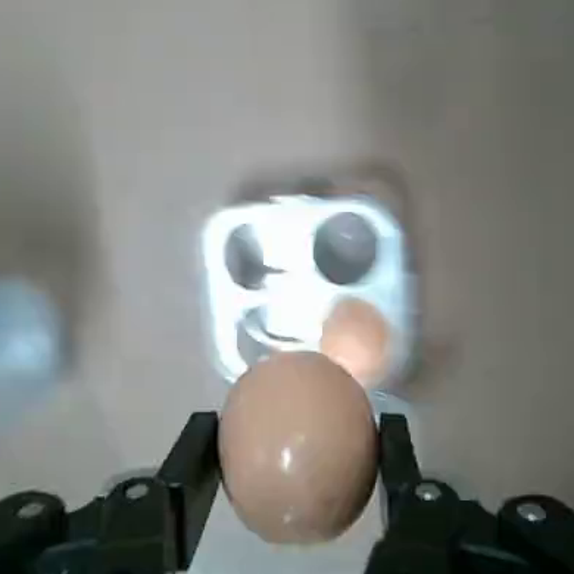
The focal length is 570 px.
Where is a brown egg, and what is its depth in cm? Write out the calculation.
Position in the image: (296, 461)
Edge pixels: (298, 352), (298, 543)
Size in pixels = 543 - 352 = 191 px
Real size: about 4.5 cm
Depth = focal length * real size / size in pixels = 570 * 4.5 / 191 = 13.4 cm
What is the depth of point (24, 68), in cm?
31.3
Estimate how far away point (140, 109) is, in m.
0.313
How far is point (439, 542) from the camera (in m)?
0.089
